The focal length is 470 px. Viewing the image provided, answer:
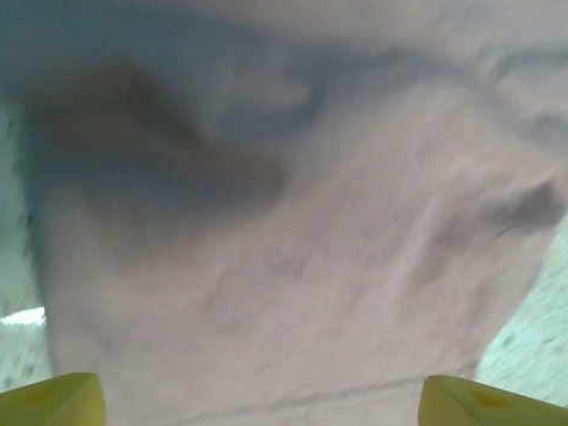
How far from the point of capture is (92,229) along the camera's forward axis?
0.421 ft

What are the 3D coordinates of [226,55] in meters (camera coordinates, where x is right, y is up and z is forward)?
(-0.017, 0.045, 0.133)

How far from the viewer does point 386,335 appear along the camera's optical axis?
0.185m

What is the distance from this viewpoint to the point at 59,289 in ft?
0.421

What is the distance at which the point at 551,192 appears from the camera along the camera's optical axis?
20.2 cm

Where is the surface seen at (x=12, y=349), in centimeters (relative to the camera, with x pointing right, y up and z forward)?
(-7.8, -3.9, 12.7)

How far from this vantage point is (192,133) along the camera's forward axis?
0.439ft

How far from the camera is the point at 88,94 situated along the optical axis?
0.120 meters

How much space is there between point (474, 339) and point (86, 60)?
7.38 inches

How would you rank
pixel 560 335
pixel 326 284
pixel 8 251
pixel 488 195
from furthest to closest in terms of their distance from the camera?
pixel 560 335 > pixel 488 195 > pixel 326 284 > pixel 8 251

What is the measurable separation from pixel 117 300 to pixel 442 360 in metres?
0.140

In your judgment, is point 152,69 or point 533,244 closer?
point 152,69

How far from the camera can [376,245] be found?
0.562 feet

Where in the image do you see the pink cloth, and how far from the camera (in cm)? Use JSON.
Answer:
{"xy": [278, 276], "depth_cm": 15.8}

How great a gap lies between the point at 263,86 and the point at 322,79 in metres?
0.020

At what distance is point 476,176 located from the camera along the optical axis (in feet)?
0.600

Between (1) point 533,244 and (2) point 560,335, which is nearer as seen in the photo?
(1) point 533,244

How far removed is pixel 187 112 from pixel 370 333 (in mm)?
109
